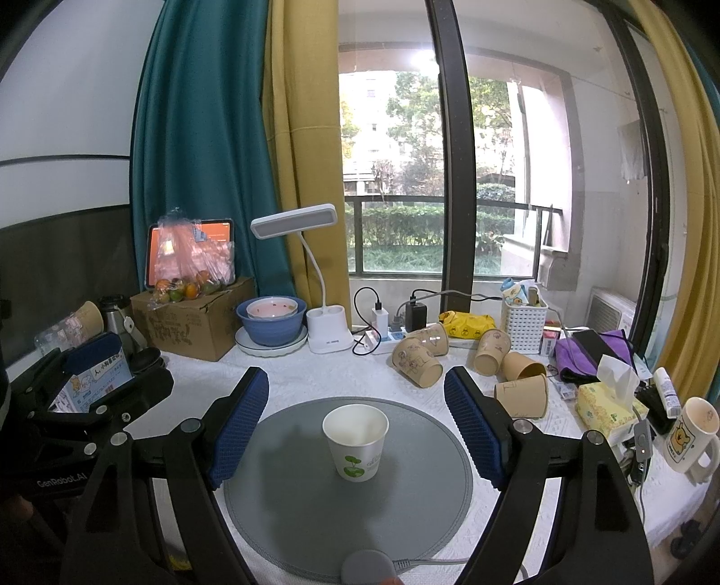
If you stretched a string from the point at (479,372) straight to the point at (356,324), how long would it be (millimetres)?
362mm.

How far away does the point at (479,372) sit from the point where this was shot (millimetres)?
492mm.

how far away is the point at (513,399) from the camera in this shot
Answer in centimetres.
34.3cm.

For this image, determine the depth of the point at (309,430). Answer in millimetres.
373mm.

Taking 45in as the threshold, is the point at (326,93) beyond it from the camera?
No.

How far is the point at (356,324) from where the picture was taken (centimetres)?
75.0cm.

